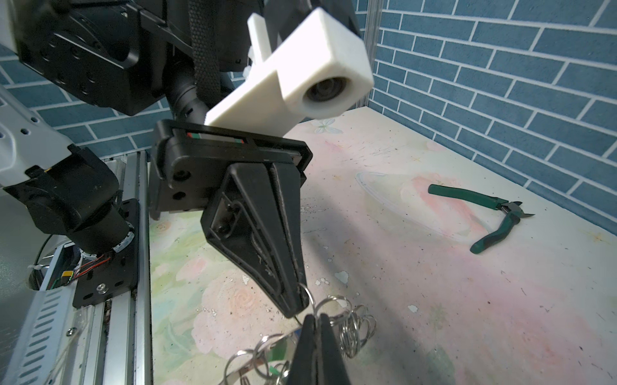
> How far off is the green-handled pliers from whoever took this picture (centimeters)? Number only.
39.8
